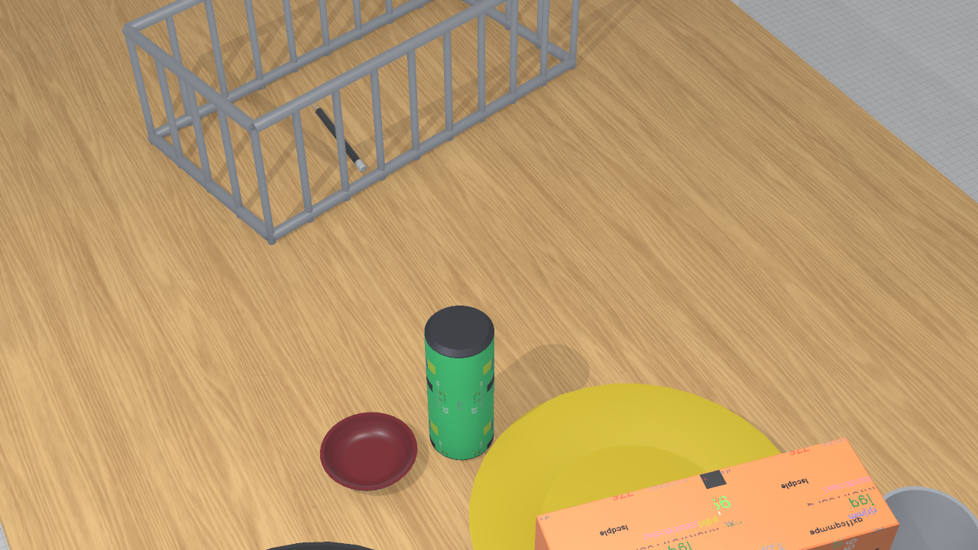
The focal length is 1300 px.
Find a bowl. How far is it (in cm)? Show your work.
Position in the image: (368, 451)
Edges: (320, 451), (416, 451)
Size in the image = 416 - 320 = 96 px
Actual size ≈ 7.7 cm
Distance = focal length * actual size / size in the image = 1300 * 7.7 / 96 = 104.3 cm
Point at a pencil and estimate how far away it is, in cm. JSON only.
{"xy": [331, 130], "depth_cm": 134.2}
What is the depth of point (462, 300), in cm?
118.1
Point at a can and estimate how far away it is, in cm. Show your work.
Position in the image: (460, 381)
Edges: (426, 382), (493, 382)
Size in the image = 493 - 426 = 67 px
Actual size ≈ 5.2 cm
Distance = focal length * actual size / size in the image = 1300 * 5.2 / 67 = 100.9 cm
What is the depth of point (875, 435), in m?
1.073
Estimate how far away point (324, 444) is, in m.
1.044
